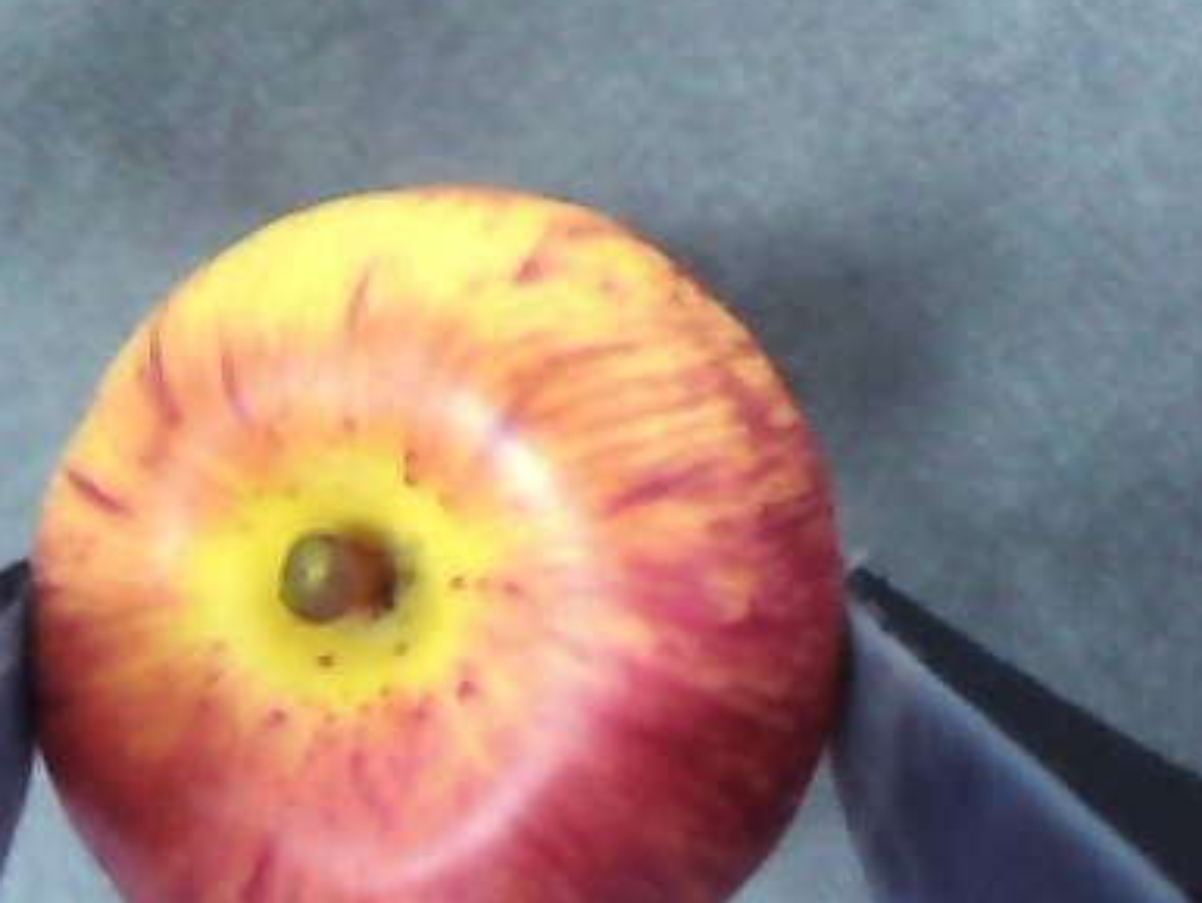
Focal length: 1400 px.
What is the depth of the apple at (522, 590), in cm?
12.1
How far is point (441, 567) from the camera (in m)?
0.115
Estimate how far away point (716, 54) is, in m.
0.177
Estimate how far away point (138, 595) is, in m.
0.120
